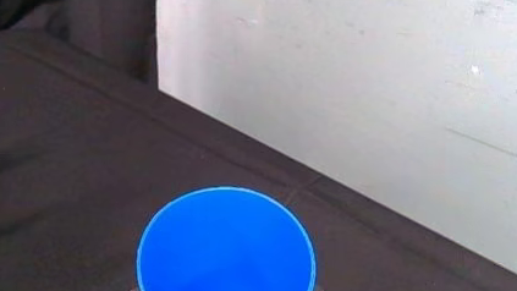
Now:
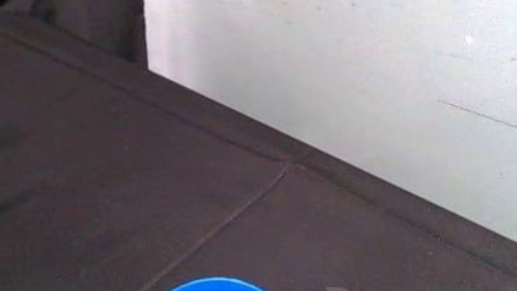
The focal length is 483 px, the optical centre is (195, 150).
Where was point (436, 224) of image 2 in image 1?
[441, 254]
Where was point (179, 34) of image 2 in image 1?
[189, 53]
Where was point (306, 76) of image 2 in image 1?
[313, 99]
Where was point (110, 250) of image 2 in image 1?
[122, 270]
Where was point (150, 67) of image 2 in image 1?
[161, 87]
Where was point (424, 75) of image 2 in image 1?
[431, 103]
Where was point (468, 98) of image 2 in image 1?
[474, 127]
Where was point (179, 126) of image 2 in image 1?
[190, 148]
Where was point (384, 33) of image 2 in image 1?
[392, 61]
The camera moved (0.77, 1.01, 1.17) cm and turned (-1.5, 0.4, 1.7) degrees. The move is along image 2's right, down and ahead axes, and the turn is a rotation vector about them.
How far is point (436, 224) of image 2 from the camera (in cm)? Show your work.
Same point in image 1: (441, 254)
Lens distortion: small
Without the rotation = (441, 254) rotated by (1.5, -0.4, -1.7) degrees = (438, 233)
Parallax in y = 233 - 224 = 9 px, too small to triangulate
Estimated depth ≈ 38.3 cm
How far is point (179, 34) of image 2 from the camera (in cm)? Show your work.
Same point in image 1: (189, 53)
Lens distortion: small
Without the rotation = (189, 53) rotated by (1.5, -0.4, -1.7) degrees = (183, 40)
Parallax in y = 40 - 34 = 6 px, too small to triangulate
Estimated depth ≈ 95.3 cm
